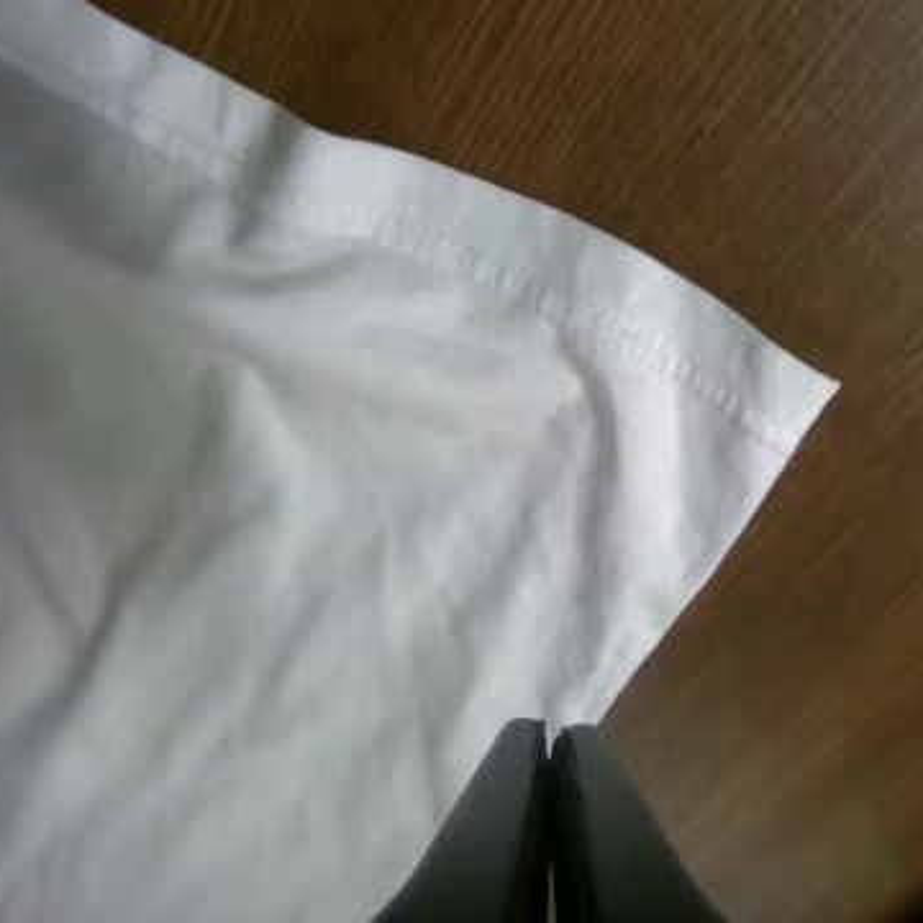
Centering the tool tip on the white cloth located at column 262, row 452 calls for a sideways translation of 70 millimeters left.
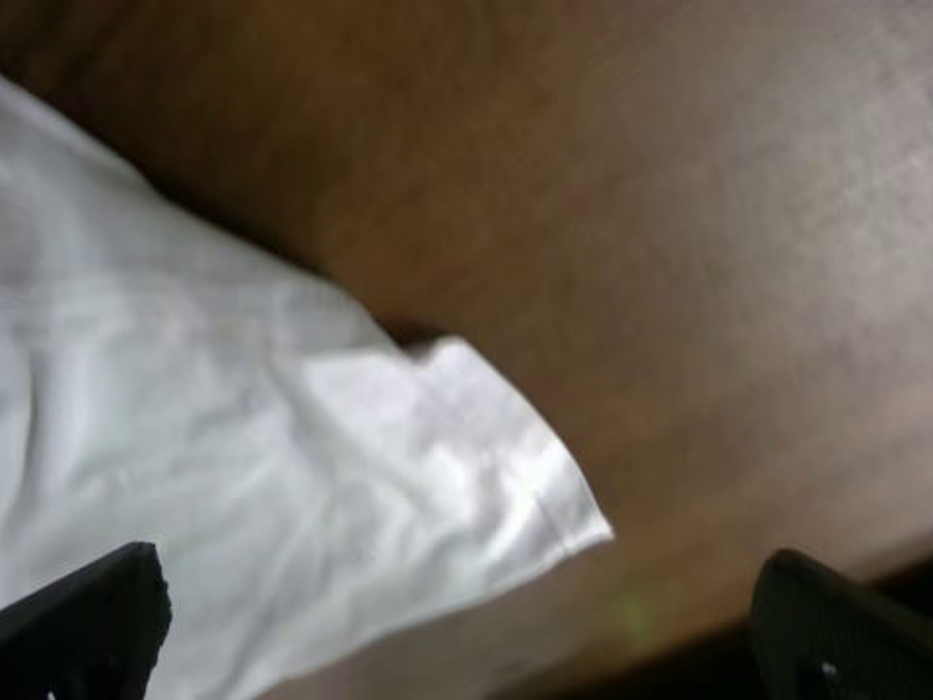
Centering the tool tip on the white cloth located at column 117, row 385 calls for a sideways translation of 111 millimeters left.
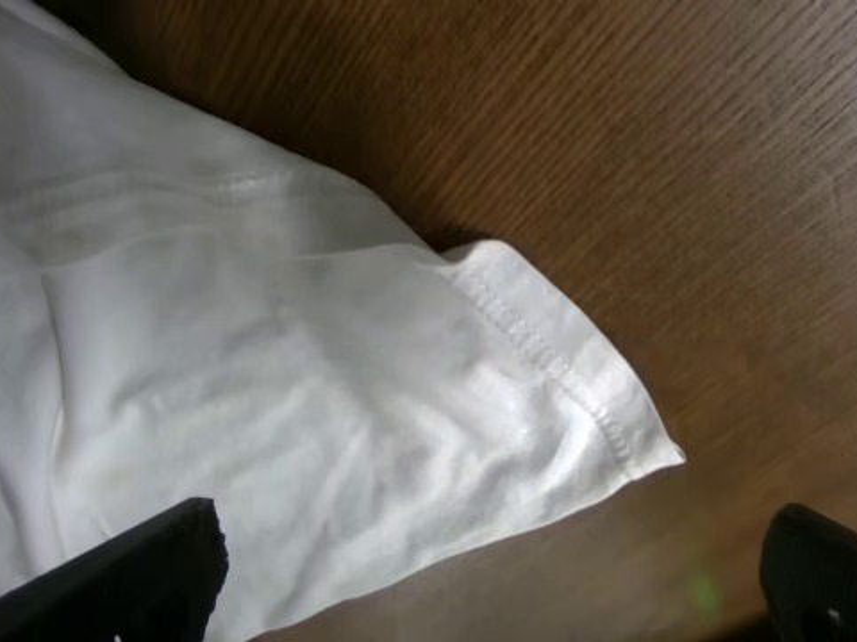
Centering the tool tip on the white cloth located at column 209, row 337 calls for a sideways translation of 89 millimeters left.
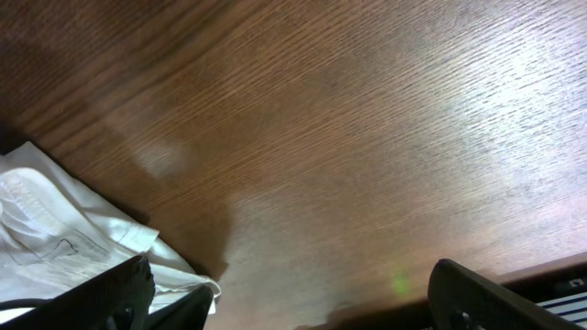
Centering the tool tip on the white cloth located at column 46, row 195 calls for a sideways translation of 183 millimeters left.
